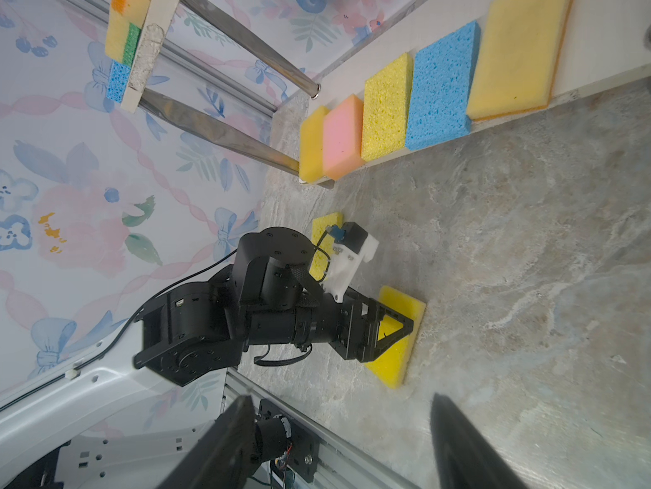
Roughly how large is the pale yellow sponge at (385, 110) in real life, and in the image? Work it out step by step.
Real size ≈ 12.7 cm
Opposite edges: (382, 156), (390, 63)
Size in the image = √((390 - 382)² + (156 - 63)²) = 93 px
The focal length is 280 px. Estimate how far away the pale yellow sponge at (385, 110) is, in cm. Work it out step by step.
Depth = focal length × real size / size in the image = 280 × 12.7 / 93 = 38.2 cm
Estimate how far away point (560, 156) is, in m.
0.30
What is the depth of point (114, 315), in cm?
61.6
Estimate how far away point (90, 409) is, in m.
0.25
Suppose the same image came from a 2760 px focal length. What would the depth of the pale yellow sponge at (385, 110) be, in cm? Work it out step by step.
Depth = focal length × real size / size in the image = 2760 × 12.7 / 93 = 376.9 cm
